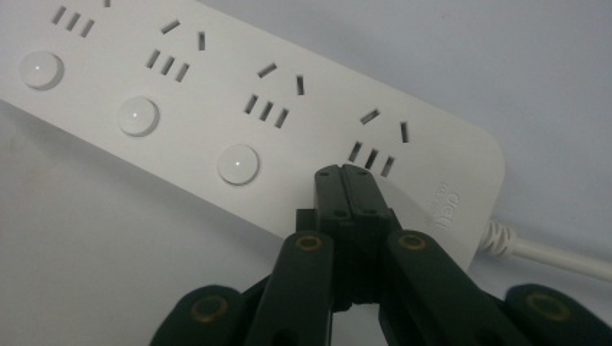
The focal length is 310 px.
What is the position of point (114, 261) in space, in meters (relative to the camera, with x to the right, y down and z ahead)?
(-0.084, 0.039, 0.138)

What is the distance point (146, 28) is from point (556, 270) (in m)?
0.20

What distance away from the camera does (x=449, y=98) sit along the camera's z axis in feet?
0.48

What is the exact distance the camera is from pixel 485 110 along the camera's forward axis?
5.70 inches

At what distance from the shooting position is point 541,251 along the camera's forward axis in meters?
0.12

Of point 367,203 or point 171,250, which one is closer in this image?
point 367,203

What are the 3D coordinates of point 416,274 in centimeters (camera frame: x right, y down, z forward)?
(2.1, 2.0, 6.0)

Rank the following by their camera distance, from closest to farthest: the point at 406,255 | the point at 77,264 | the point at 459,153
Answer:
the point at 406,255 → the point at 459,153 → the point at 77,264

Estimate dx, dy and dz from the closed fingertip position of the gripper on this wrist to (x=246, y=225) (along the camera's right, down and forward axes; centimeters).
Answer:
(-3.5, 1.7, 2.6)

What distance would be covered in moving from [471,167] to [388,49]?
0.238 feet

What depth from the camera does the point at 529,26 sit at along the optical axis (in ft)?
0.49

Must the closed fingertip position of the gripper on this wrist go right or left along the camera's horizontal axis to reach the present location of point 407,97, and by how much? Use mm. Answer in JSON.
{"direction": "right", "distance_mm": 28}

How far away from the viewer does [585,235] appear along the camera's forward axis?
0.449 ft

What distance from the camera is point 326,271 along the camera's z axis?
0.06 metres

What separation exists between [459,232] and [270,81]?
0.277 feet

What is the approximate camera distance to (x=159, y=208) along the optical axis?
14.1 centimetres

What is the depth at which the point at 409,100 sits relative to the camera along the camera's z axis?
112 mm

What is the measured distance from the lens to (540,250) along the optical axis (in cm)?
11.9

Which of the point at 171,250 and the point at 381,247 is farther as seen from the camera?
the point at 171,250

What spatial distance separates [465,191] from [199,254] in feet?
0.36

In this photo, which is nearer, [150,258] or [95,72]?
[95,72]

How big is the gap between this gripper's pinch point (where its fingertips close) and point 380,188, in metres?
0.02

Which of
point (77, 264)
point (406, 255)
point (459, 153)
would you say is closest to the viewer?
point (406, 255)

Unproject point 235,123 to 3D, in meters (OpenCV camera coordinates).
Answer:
(-0.025, -0.018, 0.113)

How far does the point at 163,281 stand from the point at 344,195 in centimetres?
10.0

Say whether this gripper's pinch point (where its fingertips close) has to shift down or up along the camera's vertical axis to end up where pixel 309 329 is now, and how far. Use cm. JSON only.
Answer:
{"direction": "down", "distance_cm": 1.8}

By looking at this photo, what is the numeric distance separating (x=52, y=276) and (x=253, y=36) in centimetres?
13.5
